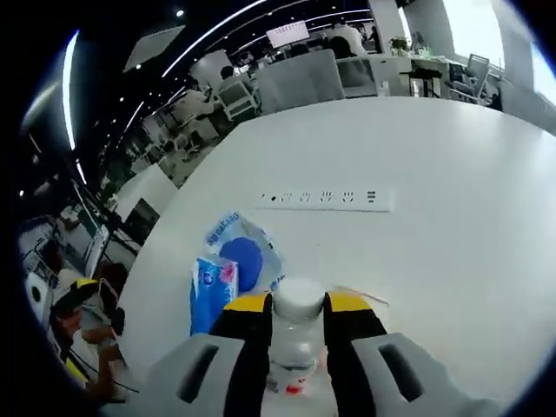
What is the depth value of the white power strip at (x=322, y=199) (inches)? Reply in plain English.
Seen from the camera, the white power strip at (x=322, y=199) lies at a depth of 13.8 inches.
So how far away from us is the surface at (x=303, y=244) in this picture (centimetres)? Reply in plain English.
From where the picture was taken, the surface at (x=303, y=244) is about 30.1 centimetres away.
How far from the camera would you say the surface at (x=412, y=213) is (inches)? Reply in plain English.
The surface at (x=412, y=213) appears at a camera distance of 10.4 inches.
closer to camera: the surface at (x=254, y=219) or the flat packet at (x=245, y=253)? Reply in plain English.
In the depth comparison of the surface at (x=254, y=219) and the flat packet at (x=245, y=253), the closer one is the flat packet at (x=245, y=253).
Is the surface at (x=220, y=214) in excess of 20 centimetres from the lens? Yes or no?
yes
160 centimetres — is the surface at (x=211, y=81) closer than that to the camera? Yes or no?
no
